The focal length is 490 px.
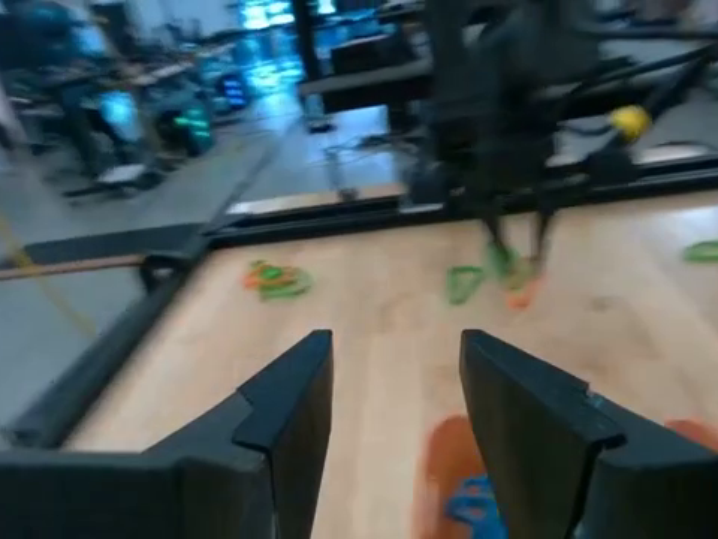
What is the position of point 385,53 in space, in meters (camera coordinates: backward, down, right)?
(-0.945, -0.421, 0.051)

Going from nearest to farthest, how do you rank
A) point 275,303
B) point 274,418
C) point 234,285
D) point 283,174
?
point 274,418
point 275,303
point 234,285
point 283,174

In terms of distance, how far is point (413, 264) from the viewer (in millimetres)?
567

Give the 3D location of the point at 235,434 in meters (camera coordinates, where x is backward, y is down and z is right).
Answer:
(-0.060, 0.021, -0.015)

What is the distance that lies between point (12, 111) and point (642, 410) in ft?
16.93

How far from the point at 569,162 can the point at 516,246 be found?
0.18 m

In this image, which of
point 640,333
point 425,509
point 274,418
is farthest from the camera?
point 640,333

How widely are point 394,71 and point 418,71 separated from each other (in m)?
0.05

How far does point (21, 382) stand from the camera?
1991 mm

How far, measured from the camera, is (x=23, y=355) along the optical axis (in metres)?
2.18

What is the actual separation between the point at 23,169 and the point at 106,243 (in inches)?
103.87

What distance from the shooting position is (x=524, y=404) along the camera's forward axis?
0.252 feet

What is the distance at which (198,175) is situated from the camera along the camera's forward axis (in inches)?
165.06

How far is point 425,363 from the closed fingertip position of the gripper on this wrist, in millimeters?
316

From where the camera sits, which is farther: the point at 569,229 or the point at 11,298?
the point at 11,298

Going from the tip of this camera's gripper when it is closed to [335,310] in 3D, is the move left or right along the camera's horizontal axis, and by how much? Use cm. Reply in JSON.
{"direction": "left", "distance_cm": 3.4}

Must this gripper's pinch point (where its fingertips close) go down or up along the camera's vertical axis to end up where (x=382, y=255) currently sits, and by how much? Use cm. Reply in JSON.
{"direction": "up", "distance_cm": 3.7}

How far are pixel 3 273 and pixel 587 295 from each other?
361.2 cm

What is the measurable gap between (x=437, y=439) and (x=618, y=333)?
0.22 meters

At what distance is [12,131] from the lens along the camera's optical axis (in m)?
4.21

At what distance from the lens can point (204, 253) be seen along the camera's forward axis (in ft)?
2.25

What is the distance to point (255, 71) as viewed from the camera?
506.5cm

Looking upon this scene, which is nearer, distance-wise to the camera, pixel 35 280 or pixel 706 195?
pixel 706 195

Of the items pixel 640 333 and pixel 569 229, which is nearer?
pixel 640 333

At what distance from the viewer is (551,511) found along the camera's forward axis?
0.07 meters

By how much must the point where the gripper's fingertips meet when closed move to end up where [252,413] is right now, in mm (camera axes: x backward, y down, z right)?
(44, 0, -24)

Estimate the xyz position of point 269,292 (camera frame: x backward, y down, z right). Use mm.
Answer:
(-571, 27, -105)
